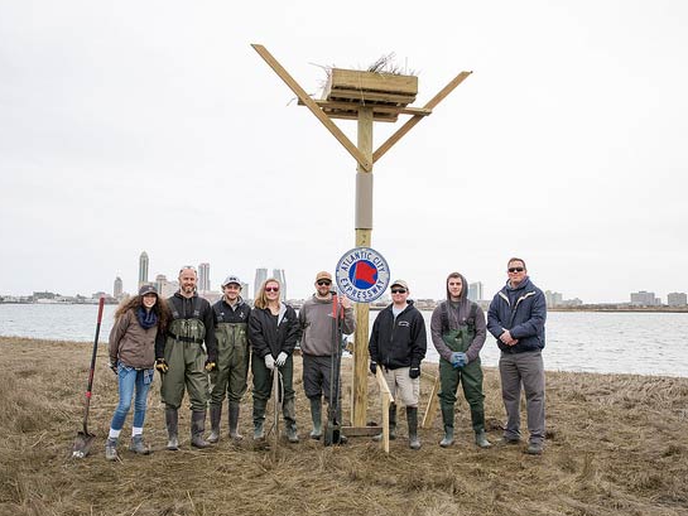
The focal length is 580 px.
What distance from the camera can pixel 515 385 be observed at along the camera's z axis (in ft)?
22.8

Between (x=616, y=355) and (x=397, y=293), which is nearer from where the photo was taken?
(x=397, y=293)

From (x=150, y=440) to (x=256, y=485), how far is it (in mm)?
2368

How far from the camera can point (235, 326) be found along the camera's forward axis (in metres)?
6.89

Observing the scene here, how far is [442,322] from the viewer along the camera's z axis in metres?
7.01

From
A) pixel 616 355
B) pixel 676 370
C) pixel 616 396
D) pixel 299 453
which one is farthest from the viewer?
pixel 616 355

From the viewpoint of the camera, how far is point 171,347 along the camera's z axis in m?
6.50

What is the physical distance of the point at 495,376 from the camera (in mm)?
12229

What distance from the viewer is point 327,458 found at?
5855mm

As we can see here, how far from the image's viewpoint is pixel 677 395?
924cm

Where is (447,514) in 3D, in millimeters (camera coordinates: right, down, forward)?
(776, 1922, 4383)

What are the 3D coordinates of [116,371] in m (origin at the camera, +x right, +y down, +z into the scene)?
(-2.45, 1.22, 6.24)

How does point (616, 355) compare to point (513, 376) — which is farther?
point (616, 355)

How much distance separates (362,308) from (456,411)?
3.08m

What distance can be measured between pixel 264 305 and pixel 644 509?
430 cm

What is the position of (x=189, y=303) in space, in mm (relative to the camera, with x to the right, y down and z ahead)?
(-1749, 516, 6584)

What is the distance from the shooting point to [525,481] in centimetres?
531

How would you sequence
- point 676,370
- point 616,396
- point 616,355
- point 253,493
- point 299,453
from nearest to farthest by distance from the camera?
1. point 253,493
2. point 299,453
3. point 616,396
4. point 676,370
5. point 616,355

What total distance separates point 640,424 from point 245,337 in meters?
5.31

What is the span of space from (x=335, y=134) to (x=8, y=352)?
43.4ft

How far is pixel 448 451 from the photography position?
6499 millimetres

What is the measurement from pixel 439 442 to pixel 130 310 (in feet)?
12.7

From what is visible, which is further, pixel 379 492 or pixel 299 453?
pixel 299 453
